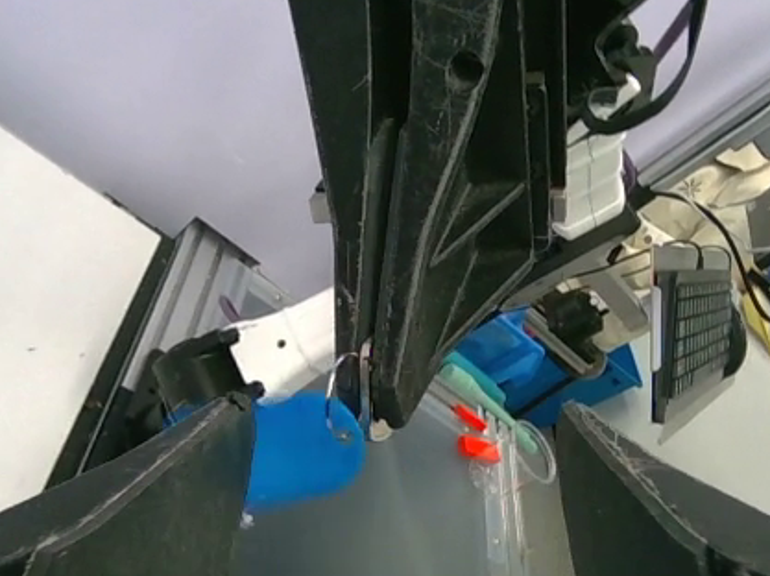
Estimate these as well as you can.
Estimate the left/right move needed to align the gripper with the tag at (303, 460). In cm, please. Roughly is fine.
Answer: left 2
